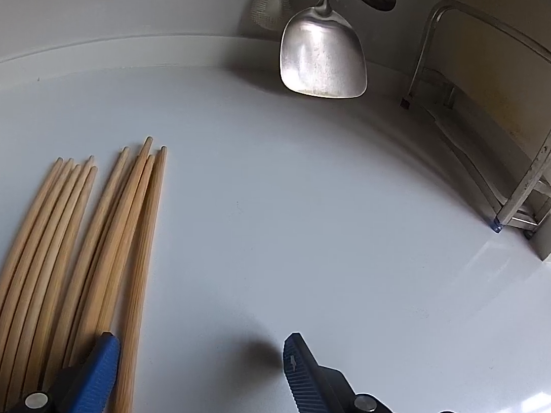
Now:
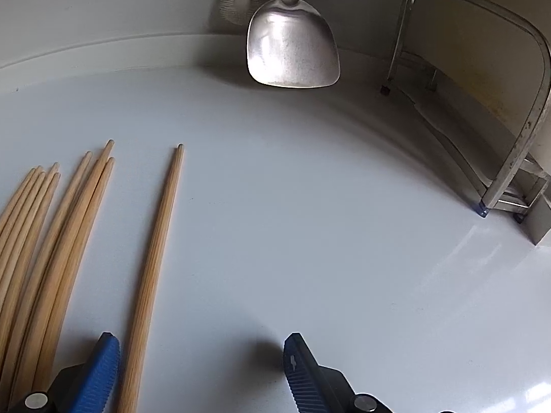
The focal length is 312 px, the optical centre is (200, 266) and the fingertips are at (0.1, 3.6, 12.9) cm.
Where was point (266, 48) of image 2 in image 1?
[299, 56]
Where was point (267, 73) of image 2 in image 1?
[298, 80]
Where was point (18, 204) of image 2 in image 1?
[51, 196]
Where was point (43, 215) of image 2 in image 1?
[82, 209]
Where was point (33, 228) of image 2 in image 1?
[73, 220]
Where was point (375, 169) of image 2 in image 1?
[400, 182]
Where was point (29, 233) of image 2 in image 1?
[69, 226]
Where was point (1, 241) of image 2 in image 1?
[35, 233]
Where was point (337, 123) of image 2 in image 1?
[364, 135]
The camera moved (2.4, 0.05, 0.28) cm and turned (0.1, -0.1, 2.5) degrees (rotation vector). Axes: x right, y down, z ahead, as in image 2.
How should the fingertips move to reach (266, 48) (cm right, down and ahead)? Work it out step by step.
Match in image 1: (299, 56)
Lens distortion: too large to triangulate
Estimated depth ≈ 22.8 cm
Right of the camera ≈ 6.0 cm
Down from the camera ≈ -19.8 cm
From the fingertips = (right, down, depth) − fingertips = (6.0, -19.8, 22.8) − (0.1, 3.6, 12.9) = (5.9, -23.4, 9.9) cm
If I closed now, would that point be between the fingertips? no
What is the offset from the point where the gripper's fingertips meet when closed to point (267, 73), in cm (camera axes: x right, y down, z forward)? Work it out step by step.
Match in image 1: (298, 80)
Lens distortion: too large to triangulate
Estimated depth ≈ 24.4 cm
Right of the camera ≈ 6.2 cm
Down from the camera ≈ -17.9 cm
From the fingertips = (right, down, depth) − fingertips = (6.2, -17.9, 24.4) − (0.1, 3.6, 12.9) = (6.1, -21.5, 11.5) cm
If I closed now, would that point be between the fingertips? no
